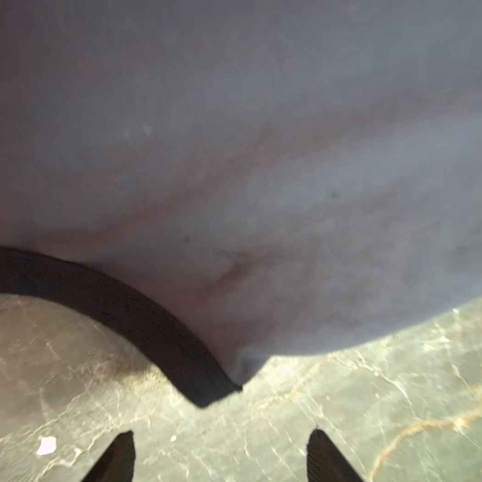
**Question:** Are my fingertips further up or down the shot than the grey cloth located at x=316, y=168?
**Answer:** Down.

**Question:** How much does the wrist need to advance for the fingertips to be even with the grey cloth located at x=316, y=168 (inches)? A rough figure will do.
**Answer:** 2

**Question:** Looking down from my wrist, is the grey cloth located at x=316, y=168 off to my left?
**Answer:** No.

